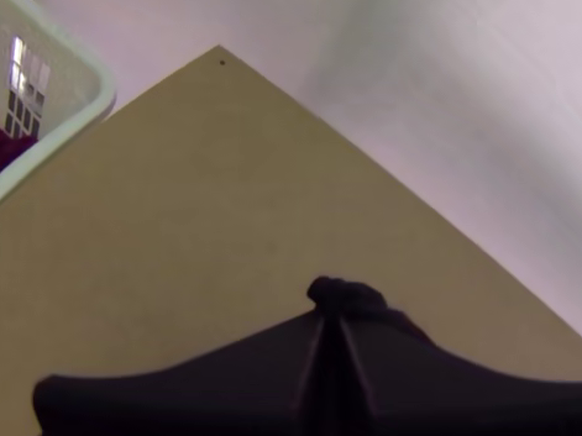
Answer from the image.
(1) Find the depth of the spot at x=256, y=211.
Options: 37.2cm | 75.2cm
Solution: 37.2cm
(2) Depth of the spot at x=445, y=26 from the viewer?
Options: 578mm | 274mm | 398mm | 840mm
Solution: 398mm
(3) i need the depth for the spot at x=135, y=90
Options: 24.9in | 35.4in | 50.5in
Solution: 24.9in
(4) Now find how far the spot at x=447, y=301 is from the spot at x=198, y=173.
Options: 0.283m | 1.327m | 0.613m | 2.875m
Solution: 0.283m
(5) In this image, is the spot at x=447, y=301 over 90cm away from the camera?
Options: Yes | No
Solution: No
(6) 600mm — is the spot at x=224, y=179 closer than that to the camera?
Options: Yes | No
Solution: Yes
